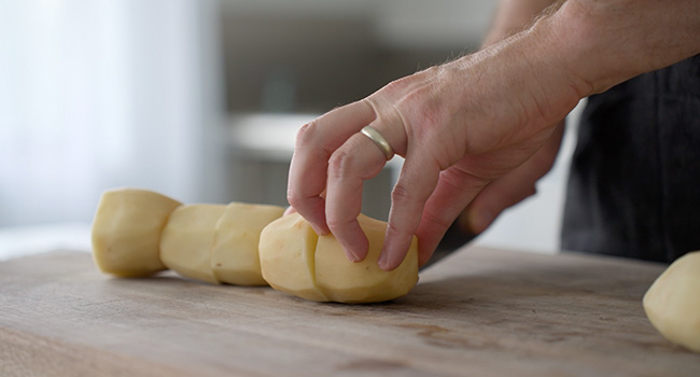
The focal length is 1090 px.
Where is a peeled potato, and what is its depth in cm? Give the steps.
Position in the image: (331, 264)
Opposite edges: (260, 250), (417, 280)
Size in pixels = √((417 - 260)² + (280 - 250)²) = 160 px
Physical size ≈ 8.0 cm
Distance = focal length × physical size / size in pixels = 1090 × 8.0 / 160 = 54.5 cm
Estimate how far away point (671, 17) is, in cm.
51.6
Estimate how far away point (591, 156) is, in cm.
77.3
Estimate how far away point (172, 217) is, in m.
0.632
